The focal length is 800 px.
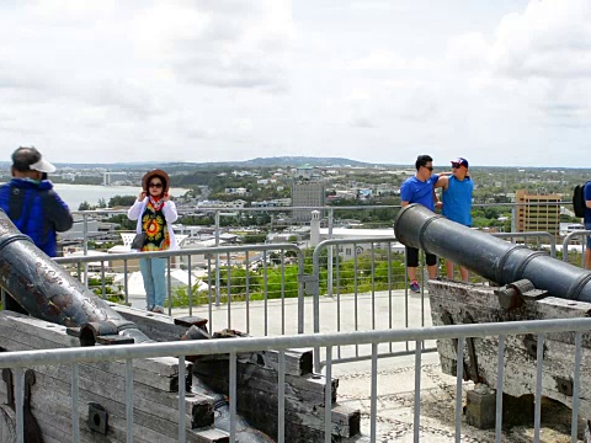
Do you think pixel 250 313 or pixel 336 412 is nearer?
pixel 336 412

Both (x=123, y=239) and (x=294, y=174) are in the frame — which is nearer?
(x=123, y=239)

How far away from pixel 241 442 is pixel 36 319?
1644 millimetres

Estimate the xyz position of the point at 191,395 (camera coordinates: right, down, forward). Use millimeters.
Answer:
(-470, 789, 3642)

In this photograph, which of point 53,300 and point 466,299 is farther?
point 466,299

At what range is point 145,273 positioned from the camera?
7.99 m

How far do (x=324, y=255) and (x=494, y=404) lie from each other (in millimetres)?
3774

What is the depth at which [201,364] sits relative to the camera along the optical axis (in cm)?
428

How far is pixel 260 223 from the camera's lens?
38.4 ft

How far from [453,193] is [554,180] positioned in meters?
22.7

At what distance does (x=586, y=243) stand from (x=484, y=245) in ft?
13.2

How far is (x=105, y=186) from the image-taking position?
22.5 meters

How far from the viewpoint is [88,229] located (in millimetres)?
10340

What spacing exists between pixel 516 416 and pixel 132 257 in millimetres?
3109

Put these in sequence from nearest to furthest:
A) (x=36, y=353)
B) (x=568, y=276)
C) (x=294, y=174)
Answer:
(x=36, y=353)
(x=568, y=276)
(x=294, y=174)

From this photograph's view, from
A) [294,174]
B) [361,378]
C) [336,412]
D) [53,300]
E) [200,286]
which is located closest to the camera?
[336,412]

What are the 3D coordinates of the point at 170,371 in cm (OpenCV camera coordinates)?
(-56, 67, 362)

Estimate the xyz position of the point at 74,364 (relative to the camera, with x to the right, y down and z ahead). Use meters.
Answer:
(-0.73, 0.48, 2.69)

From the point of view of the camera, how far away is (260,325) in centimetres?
895

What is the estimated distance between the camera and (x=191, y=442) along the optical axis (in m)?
3.60

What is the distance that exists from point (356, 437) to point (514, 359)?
2148 millimetres

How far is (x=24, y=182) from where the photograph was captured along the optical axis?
5.80 metres

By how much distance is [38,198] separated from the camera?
586cm
